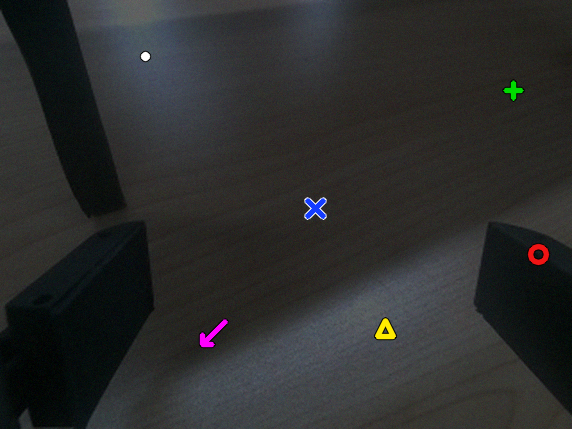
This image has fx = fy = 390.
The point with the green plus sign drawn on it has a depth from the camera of 239 mm.
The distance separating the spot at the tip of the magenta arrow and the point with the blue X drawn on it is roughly 70 mm.
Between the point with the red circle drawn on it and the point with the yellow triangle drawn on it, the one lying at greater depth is the point with the yellow triangle drawn on it.
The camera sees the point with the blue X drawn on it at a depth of 159 mm.
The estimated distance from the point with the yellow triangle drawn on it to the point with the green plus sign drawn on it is 192 mm.
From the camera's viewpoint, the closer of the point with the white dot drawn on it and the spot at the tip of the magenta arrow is the spot at the tip of the magenta arrow.
